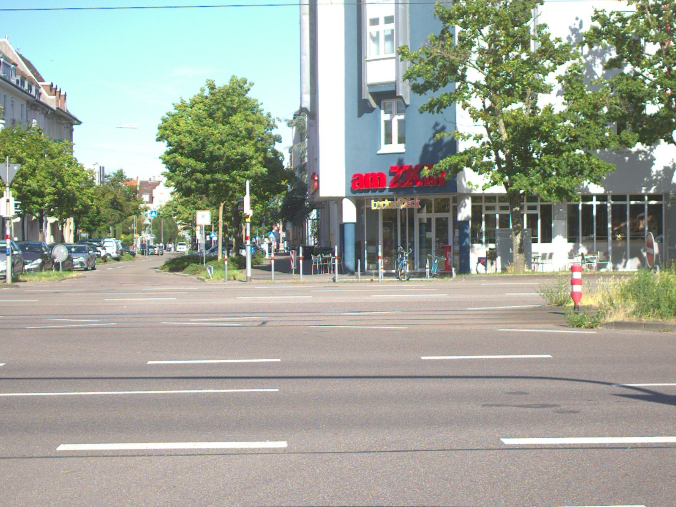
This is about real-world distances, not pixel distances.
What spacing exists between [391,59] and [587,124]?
12111mm

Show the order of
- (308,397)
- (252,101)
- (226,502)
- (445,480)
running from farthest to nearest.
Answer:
(252,101), (308,397), (445,480), (226,502)

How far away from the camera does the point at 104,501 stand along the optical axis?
809cm

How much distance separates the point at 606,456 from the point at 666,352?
24.9 feet

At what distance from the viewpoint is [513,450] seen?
9.68 metres

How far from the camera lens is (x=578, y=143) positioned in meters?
44.6

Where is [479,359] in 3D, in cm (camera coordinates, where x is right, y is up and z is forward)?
(157, -117, 1608)

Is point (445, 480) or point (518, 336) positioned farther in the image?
point (518, 336)

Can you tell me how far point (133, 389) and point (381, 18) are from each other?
140 ft

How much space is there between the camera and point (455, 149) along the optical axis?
5296 cm

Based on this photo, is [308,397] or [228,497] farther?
[308,397]

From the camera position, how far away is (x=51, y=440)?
404 inches

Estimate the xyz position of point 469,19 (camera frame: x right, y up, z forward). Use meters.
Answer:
(4.03, 7.15, 44.42)

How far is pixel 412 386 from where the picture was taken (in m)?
13.4

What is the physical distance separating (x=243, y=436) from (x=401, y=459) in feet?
5.01

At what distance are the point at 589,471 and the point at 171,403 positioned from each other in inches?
180

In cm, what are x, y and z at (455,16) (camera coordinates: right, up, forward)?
(372, 744, 4560)

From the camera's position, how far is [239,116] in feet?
232

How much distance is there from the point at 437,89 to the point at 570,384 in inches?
1320

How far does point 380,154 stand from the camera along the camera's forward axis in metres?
55.5

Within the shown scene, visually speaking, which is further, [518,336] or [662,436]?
[518,336]

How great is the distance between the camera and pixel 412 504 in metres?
7.86

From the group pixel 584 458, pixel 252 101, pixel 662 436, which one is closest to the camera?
pixel 584 458
